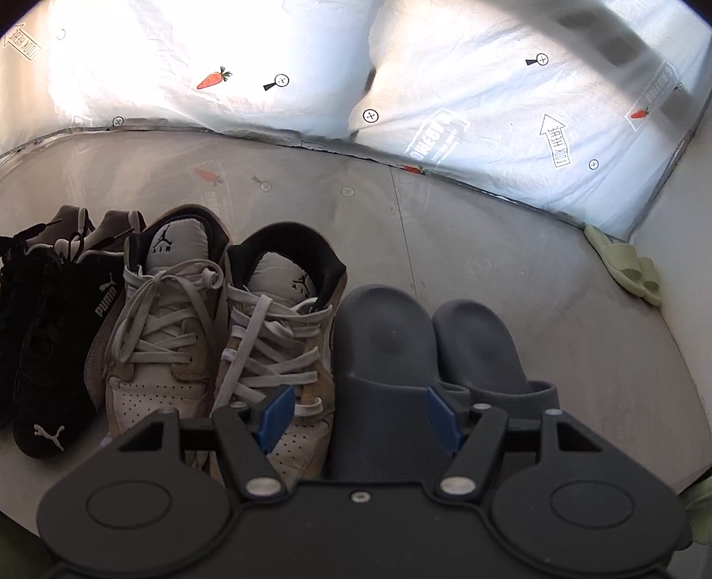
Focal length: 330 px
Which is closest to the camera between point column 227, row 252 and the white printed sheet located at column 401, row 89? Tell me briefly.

Point column 227, row 252, I think.

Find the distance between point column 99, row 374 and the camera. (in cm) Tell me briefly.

19.9 cm from the camera.

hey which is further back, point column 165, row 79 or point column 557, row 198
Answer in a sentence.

Point column 557, row 198 lies farther out.

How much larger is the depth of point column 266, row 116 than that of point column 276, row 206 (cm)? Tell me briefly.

Something like 12.2 cm.

